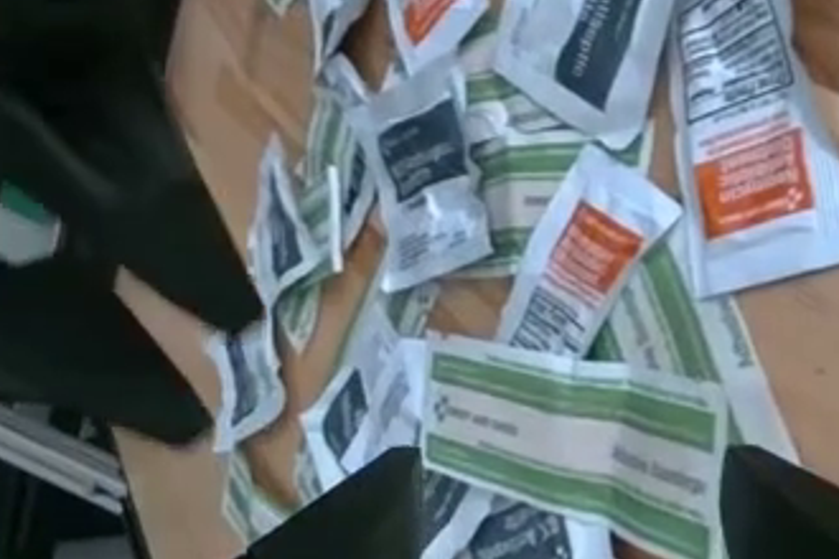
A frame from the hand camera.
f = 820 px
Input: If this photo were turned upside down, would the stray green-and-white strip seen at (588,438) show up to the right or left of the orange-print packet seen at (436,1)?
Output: left
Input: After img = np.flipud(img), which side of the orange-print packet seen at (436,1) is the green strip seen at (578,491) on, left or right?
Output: right
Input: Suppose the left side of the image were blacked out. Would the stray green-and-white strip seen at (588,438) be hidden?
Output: no
